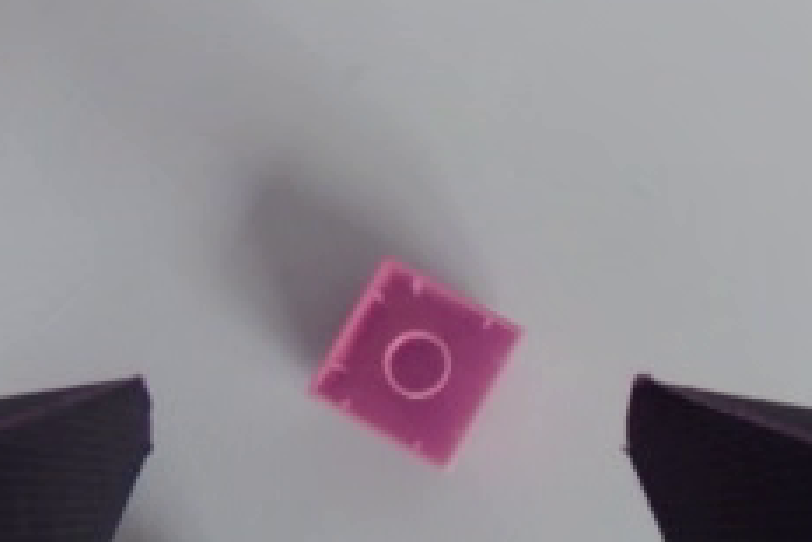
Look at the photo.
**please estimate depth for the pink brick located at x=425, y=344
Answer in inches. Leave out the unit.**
6

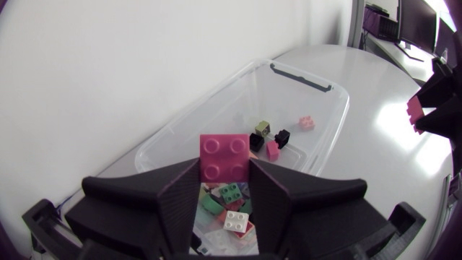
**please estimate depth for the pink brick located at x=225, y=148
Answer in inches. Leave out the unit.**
4

